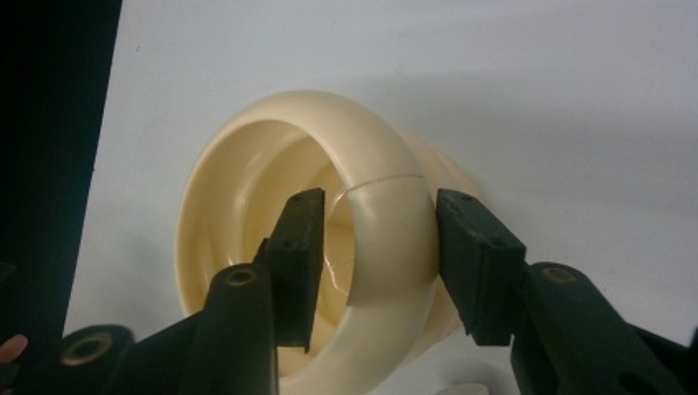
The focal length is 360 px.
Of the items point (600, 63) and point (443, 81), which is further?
point (443, 81)

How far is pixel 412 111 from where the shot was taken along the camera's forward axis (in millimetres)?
192

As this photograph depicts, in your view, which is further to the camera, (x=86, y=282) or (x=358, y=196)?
(x=86, y=282)

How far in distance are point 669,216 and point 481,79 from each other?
9.3 cm

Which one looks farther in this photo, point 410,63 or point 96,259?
point 96,259

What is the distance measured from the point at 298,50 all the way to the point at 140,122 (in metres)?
0.212

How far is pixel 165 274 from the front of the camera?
0.312 meters

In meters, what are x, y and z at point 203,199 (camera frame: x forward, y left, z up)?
(0.134, 0.054, -0.001)

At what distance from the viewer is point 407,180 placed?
83 millimetres

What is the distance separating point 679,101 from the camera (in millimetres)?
132

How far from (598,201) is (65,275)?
0.568 metres

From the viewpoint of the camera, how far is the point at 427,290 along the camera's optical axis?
88 mm

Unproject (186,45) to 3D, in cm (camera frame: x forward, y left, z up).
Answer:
(32.2, 14.6, 13.7)

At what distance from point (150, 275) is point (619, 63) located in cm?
36.5

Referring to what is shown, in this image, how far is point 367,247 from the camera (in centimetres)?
7.9

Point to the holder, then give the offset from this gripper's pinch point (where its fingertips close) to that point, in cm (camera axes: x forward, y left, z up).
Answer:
(362,165), offset (-3.6, 0.6, 1.3)

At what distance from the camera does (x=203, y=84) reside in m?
0.303

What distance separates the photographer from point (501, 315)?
7.4 centimetres
